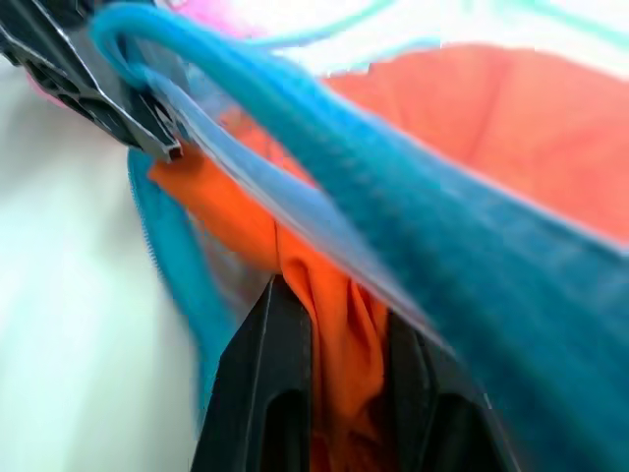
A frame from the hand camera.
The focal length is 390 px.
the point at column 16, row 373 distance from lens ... 12.9 centimetres.
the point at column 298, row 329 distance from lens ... 6.6 centimetres.
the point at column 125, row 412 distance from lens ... 12.0 centimetres.
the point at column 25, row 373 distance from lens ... 12.9 centimetres.
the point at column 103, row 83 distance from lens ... 7.7 centimetres.
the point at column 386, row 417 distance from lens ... 6.8 centimetres.
